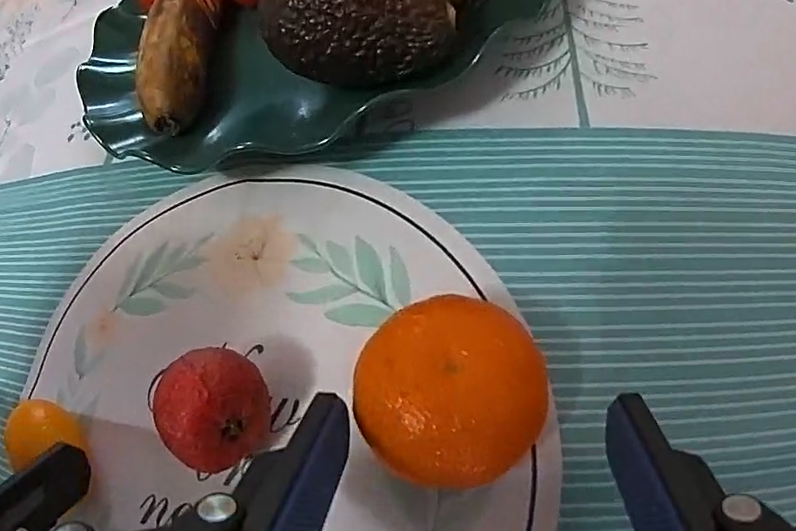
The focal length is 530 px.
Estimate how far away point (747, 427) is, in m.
0.13
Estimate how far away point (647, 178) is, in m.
0.17
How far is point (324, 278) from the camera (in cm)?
16.4
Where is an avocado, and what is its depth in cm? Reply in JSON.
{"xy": [358, 14], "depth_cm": 14.9}
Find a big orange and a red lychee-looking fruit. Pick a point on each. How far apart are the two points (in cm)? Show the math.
Big orange: at (451, 393), depth ≈ 10.9 cm
Red lychee-looking fruit: at (212, 410), depth ≈ 11.9 cm
Difference in the image plane ≈ 6.2 cm
Depth difference = 11.9 − 10.9 = 1.0 cm
Straight-line distance = √(difference in the image plane² + depth difference²) = √(6.2² + 1.0²) = 6.3 cm
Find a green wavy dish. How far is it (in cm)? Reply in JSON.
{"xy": [128, 101], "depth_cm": 19.0}
